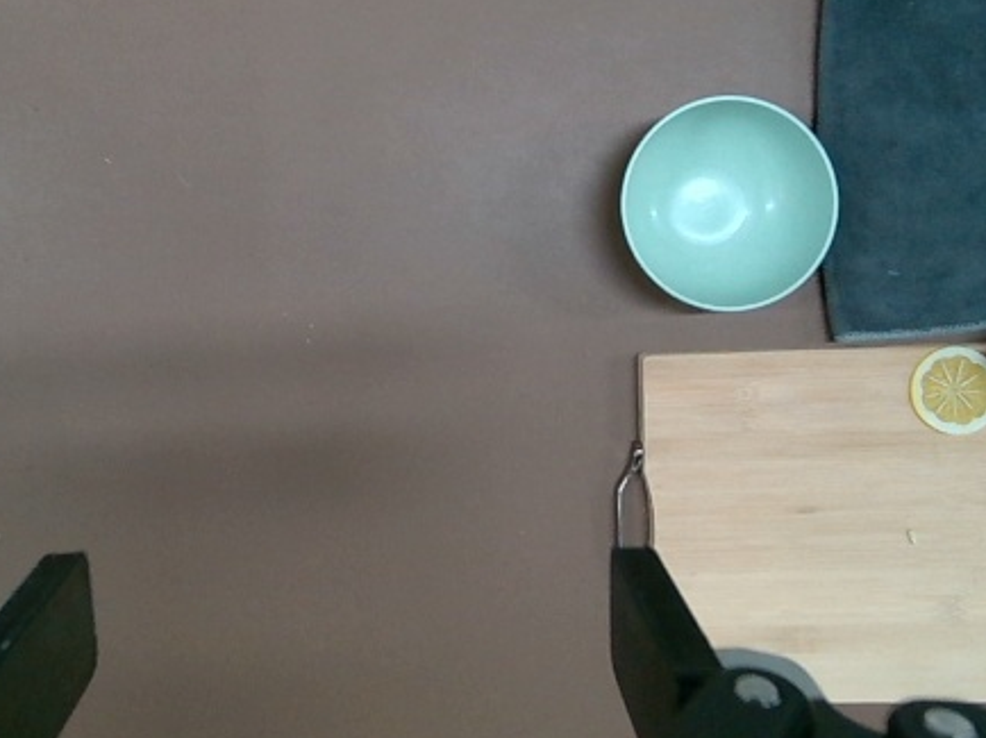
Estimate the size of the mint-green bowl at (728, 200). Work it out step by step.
Actual size: about 13.1 cm
Opposite edges: (621, 203), (837, 203)
Apparent size = 837 - 621 = 216 px
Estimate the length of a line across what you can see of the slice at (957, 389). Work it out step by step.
Actual size: about 5.8 cm
Opposite edges: (957, 346), (957, 434)
Apparent size = 434 - 346 = 88 px
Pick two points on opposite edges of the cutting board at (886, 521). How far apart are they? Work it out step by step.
Actual size: about 23.3 cm
Opposite edges: (886, 348), (886, 700)
Apparent size = 700 - 348 = 352 px
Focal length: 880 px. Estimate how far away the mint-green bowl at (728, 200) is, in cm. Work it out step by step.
Depth = focal length * actual size / apparent size = 880 * 13.1 / 216 = 53.4 cm
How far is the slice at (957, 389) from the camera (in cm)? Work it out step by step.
Depth = focal length * actual size / apparent size = 880 * 5.8 / 88 = 58.0 cm
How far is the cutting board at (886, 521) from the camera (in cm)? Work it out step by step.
Depth = focal length * actual size / apparent size = 880 * 23.3 / 352 = 58.2 cm
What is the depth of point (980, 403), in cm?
57.1
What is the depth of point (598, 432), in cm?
59.8
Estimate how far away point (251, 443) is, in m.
0.61
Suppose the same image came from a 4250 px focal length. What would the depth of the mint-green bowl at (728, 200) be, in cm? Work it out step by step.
Depth = focal length * actual size / apparent size = 4250 * 13.1 / 216 = 257.8 cm
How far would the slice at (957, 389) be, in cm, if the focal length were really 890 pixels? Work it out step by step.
Depth = focal length * actual size / apparent size = 890 * 5.8 / 88 = 58.7 cm
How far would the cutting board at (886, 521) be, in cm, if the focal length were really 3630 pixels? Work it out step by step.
Depth = focal length * actual size / apparent size = 3630 * 23.3 / 352 = 240.3 cm
